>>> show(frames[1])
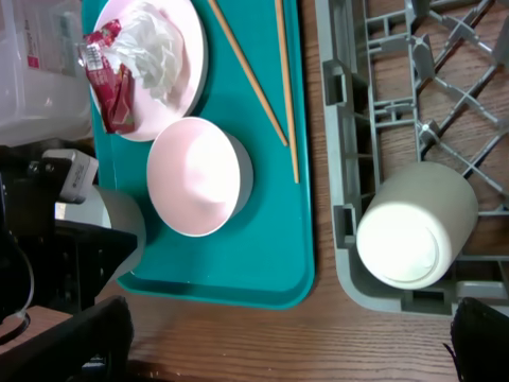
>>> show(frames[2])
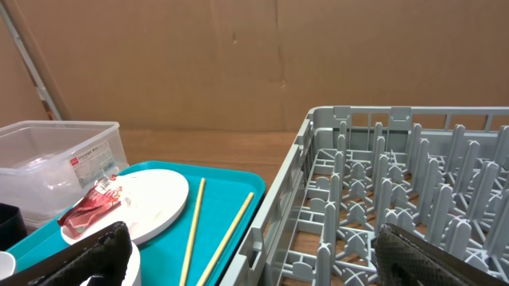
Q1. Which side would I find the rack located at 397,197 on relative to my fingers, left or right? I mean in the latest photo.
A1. right

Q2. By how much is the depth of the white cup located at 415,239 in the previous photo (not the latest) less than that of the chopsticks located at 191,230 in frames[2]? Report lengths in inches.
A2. 6.2 in

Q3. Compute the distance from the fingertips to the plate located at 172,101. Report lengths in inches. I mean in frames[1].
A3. 14.2 in

